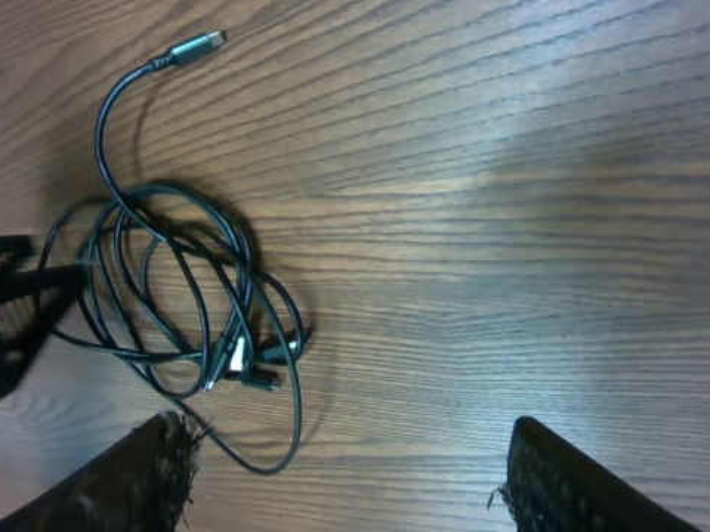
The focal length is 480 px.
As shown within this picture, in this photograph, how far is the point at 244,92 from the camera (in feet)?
0.89

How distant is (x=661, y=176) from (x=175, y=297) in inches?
11.94

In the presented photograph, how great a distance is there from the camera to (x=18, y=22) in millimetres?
325

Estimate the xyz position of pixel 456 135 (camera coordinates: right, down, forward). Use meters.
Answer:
(0.049, -0.064, 0.233)

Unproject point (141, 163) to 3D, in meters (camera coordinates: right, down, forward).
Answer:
(-0.143, -0.069, 0.319)

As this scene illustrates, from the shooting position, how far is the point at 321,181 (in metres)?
0.27

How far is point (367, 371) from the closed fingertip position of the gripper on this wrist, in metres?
0.21

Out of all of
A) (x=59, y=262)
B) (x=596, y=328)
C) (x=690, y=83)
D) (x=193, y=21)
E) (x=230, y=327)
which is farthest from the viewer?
(x=59, y=262)

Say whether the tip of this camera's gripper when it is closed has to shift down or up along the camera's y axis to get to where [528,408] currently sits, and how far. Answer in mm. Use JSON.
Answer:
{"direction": "down", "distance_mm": 44}

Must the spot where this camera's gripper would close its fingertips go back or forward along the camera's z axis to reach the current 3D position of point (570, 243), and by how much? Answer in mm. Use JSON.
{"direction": "forward", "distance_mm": 132}

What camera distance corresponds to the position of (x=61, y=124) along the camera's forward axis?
0.34m

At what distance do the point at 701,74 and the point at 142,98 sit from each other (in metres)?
0.30

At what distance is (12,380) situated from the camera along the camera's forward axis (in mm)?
257

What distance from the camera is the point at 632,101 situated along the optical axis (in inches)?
7.85

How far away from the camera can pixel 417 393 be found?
0.948ft

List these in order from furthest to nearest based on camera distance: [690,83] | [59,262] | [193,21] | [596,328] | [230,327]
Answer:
[59,262] → [230,327] → [193,21] → [596,328] → [690,83]

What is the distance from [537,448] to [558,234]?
166 millimetres

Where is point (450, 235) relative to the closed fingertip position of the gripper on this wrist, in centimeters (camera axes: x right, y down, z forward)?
(5.0, -5.0, 15.5)

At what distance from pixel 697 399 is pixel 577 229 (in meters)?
0.10

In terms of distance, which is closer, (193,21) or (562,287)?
(562,287)

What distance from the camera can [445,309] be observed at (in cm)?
26.4

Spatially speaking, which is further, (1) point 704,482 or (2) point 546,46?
(1) point 704,482

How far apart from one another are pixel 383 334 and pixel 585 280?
114 mm

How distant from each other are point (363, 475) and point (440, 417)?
0.262 feet

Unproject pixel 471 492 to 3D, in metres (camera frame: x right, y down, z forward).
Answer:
(0.072, 0.141, 0.297)

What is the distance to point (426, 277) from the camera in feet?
0.86

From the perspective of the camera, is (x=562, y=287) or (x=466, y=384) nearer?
(x=562, y=287)
